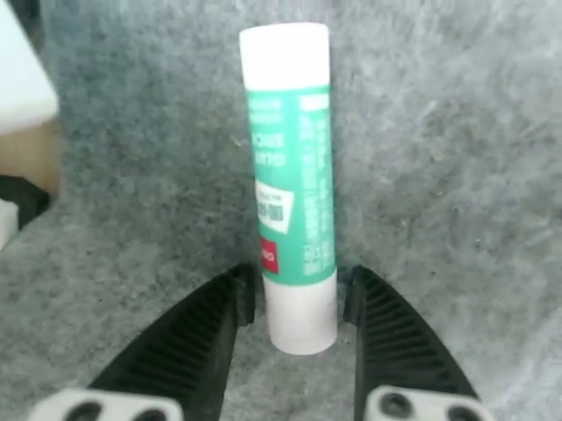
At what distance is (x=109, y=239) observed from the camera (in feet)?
0.362

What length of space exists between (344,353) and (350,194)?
5.4 centimetres

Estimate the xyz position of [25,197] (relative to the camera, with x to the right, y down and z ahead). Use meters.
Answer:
(-0.066, -0.003, 0.100)

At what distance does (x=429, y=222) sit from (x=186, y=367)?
0.076 meters

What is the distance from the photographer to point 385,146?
0.346ft

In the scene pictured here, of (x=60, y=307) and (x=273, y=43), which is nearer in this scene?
(x=273, y=43)

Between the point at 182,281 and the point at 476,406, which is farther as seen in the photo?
the point at 182,281

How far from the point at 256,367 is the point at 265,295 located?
0.026m

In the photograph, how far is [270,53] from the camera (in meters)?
0.092

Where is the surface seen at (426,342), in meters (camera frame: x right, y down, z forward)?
(0.033, 0.031, 0.094)

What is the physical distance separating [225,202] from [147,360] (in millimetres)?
44

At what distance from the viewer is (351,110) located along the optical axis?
0.102 m

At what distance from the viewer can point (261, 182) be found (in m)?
0.106

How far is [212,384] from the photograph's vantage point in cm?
9.3

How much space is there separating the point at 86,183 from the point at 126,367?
0.161ft

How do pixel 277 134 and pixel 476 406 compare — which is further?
pixel 277 134

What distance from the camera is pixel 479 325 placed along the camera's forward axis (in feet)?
0.423

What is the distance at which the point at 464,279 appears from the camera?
12.3cm

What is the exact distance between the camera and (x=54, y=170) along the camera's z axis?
10.4 cm

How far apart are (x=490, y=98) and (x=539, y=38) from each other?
0.060ft

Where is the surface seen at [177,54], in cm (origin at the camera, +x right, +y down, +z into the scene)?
(-2.7, -3.8, 9.6)
